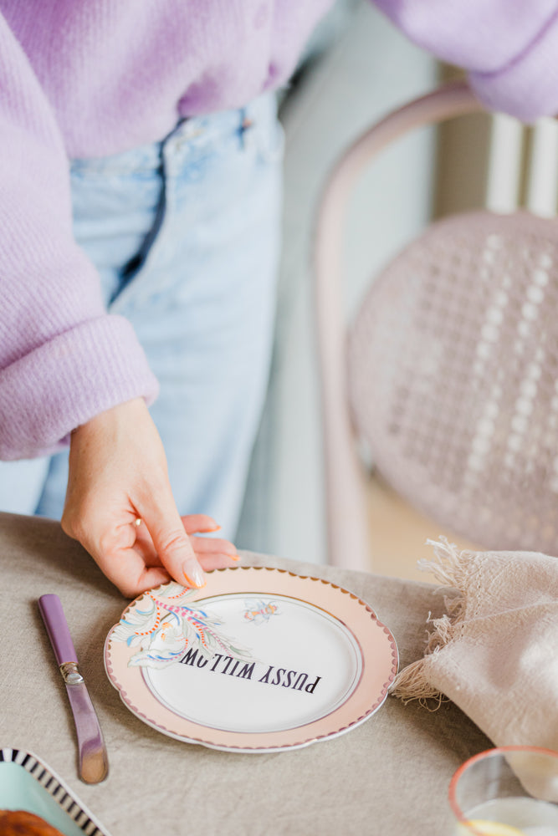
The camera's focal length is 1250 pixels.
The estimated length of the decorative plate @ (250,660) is 219 millimetres.
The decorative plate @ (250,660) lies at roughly 942 millimetres from the camera.
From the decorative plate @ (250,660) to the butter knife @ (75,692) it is 132 millimetres.
